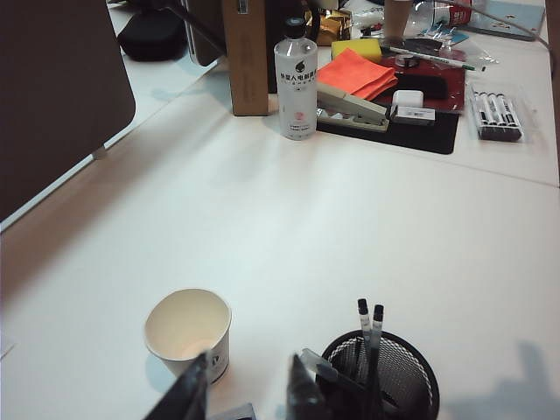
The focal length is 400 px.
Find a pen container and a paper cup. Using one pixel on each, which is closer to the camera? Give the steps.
Pen container: pixel (409, 388), depth ≈ 32.6 cm
Paper cup: pixel (189, 323), depth ≈ 36.8 cm
Depths: 32.6 < 36.8
Closer: pen container
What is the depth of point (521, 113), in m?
0.736
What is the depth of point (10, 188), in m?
0.525
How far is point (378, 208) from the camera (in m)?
0.573
